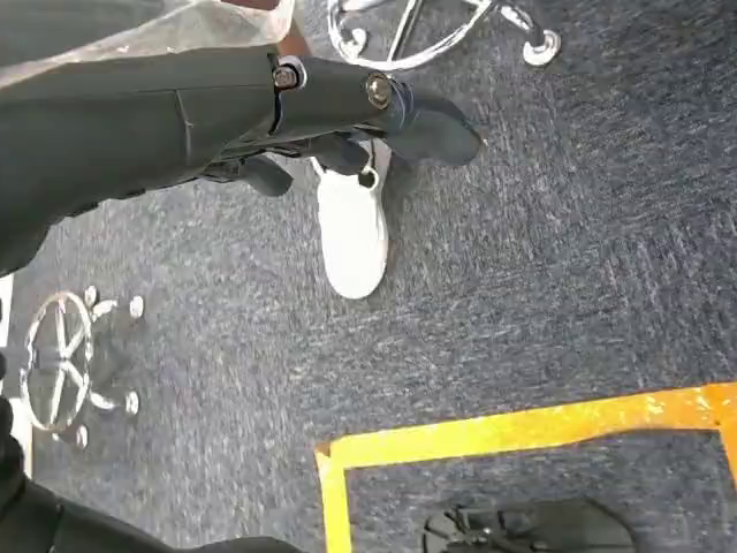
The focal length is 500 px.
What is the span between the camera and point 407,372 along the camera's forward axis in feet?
2.18

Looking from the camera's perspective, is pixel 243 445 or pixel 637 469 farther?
pixel 243 445

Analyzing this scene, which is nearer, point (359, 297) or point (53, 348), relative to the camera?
point (359, 297)

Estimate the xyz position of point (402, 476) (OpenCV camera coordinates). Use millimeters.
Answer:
(42, 257, 636)

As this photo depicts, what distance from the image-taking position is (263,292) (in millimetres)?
838

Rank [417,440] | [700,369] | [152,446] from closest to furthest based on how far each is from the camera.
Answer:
[700,369] → [417,440] → [152,446]

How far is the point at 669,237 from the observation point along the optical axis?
21.11 inches

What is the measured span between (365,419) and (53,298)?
883 millimetres

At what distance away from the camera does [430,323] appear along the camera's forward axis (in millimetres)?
661

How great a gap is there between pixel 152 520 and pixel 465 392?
644 millimetres

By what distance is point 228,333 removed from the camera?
2.822ft

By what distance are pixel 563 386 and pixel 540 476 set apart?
0.10m

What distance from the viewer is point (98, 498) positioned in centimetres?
96.0

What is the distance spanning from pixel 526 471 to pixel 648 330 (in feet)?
0.66

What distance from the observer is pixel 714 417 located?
48.4 cm

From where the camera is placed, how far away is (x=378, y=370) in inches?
27.09

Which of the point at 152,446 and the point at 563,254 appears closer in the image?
the point at 563,254

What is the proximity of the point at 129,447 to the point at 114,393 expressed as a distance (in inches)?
5.09

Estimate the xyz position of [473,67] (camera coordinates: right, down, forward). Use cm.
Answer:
(14.7, -29.6, 70.6)

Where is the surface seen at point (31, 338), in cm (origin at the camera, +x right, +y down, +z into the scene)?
(-83.2, 15.2, 116.2)

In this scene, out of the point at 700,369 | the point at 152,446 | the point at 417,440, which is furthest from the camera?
the point at 152,446

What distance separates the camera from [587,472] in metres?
0.53

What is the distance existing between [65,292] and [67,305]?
3.6 centimetres
